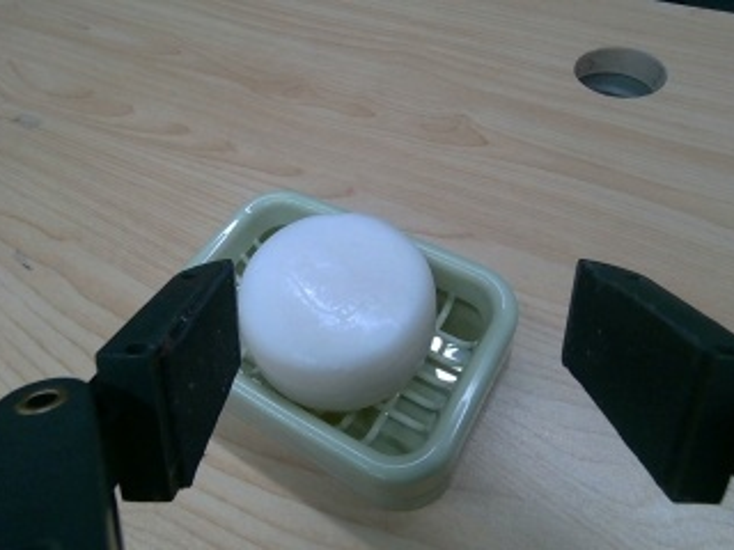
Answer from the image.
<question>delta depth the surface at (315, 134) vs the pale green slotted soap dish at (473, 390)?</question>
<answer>12.8 cm.</answer>
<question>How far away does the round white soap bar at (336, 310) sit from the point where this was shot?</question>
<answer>15.2 cm.</answer>
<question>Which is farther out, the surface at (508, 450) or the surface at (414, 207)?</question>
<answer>The surface at (414, 207).</answer>
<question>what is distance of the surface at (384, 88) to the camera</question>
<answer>30.3 cm.</answer>
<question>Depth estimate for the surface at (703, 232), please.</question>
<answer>22.1 cm.</answer>
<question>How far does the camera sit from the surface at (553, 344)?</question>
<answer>19.7 cm.</answer>
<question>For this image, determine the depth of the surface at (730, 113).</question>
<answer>26.3 cm.</answer>
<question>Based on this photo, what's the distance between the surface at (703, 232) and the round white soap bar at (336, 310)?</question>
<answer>17.5 cm.</answer>
